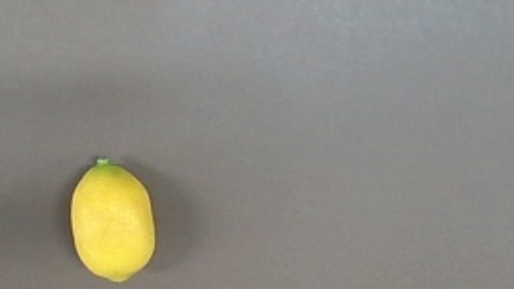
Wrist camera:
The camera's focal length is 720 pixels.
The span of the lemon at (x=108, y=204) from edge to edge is 5.9 cm.
